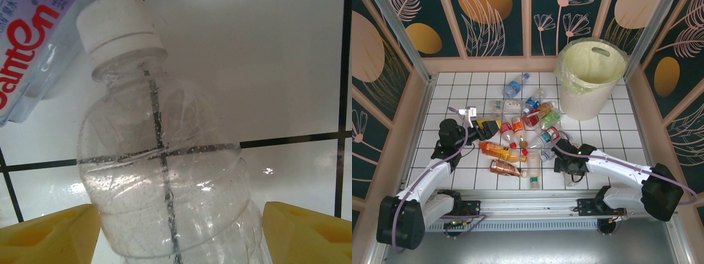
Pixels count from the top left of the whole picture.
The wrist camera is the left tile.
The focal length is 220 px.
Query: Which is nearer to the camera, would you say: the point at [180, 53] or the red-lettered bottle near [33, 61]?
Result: The red-lettered bottle near [33, 61]
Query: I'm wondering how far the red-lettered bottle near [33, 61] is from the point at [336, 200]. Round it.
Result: Around 0.17 m
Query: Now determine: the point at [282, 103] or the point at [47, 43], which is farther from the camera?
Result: The point at [282, 103]
